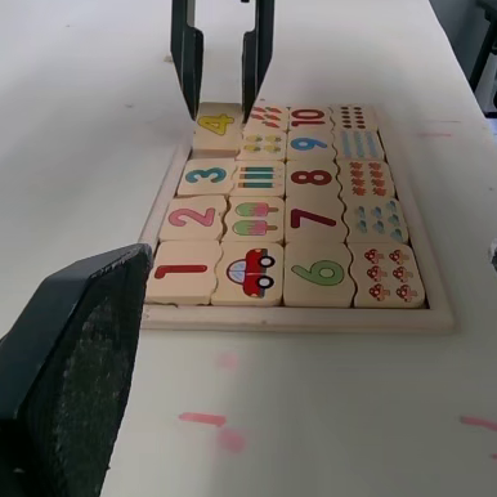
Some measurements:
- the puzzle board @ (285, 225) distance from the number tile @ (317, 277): 4 cm
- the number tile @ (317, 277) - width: 3 cm
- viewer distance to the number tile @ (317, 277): 21 cm
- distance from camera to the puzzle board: 24 cm
